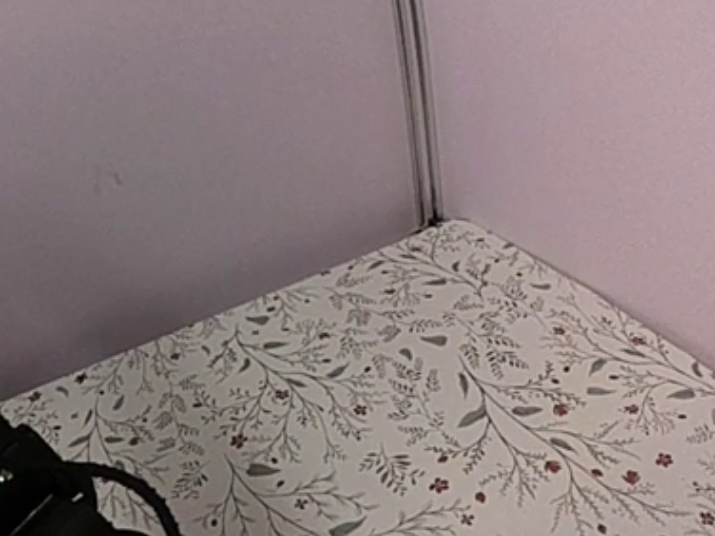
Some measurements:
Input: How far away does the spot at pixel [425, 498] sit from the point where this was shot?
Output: 54.1 centimetres
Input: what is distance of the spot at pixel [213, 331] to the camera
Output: 79.5 centimetres
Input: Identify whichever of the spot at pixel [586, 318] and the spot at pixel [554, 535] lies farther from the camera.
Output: The spot at pixel [586, 318]
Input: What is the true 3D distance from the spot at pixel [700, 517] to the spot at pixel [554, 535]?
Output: 13.3 centimetres
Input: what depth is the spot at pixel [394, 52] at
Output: 89.5 centimetres
